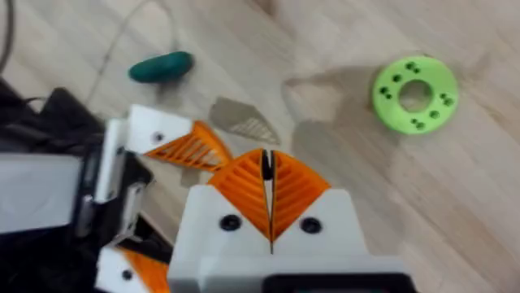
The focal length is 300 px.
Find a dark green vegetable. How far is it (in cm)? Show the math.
Location: (160, 67)
Edges: (131, 77), (193, 61)
Size in the image = √((193 − 131)² + (77 − 61)²) = 64 px
True size ≈ 8.6 cm
Distance from the camera = focal length × true size ÷ size in the image = 300 × 8.6 ÷ 64 = 40.3 cm
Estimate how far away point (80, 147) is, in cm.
27.0
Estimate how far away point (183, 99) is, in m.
0.418
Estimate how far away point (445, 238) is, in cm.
38.1
